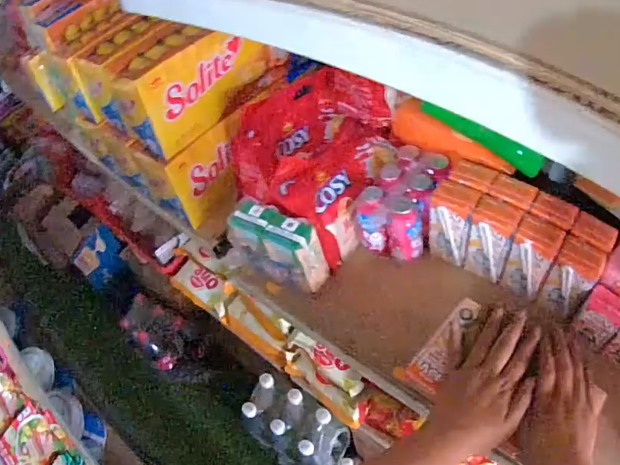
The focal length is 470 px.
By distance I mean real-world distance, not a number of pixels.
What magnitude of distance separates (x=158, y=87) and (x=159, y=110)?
0.105ft

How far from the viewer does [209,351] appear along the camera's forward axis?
4.832 ft

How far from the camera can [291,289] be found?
0.627 metres

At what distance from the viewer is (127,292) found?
5.152ft

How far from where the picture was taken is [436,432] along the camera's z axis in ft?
1.306

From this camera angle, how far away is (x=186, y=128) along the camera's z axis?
59.9 cm

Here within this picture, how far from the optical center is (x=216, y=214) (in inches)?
26.45

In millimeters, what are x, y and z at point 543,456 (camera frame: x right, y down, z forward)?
(218, 211, 370)

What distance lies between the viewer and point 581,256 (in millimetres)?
441

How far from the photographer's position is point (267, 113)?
24.73 inches

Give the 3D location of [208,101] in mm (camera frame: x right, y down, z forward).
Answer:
(-136, -172, 590)

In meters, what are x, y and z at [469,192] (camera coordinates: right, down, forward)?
(0.178, -0.048, 0.513)

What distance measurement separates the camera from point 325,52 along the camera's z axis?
0.735 ft

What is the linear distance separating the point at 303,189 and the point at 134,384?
1.229 metres

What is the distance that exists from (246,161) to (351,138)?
147 millimetres
